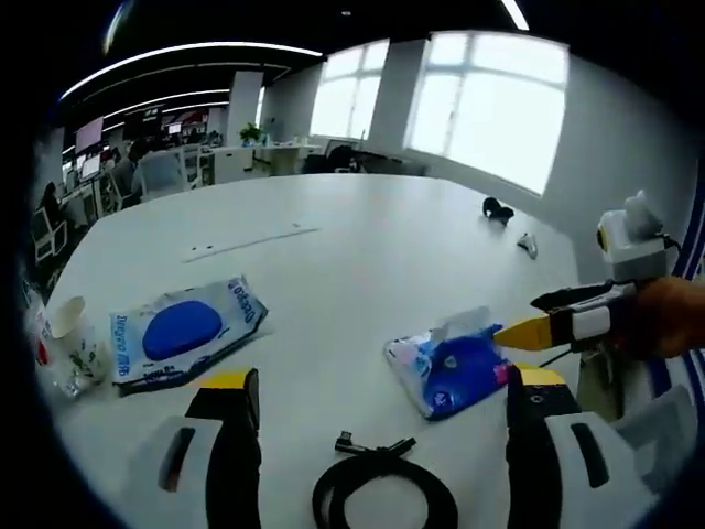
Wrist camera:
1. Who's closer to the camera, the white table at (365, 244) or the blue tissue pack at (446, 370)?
the blue tissue pack
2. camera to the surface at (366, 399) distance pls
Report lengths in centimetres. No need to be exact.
approx. 20 centimetres
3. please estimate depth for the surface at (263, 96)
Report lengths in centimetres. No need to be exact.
approx. 461 centimetres
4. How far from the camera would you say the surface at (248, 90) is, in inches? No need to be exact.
approx. 137 inches
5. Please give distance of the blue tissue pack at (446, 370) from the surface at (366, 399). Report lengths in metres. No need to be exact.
approx. 0.09 metres
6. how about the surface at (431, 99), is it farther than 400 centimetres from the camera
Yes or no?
no
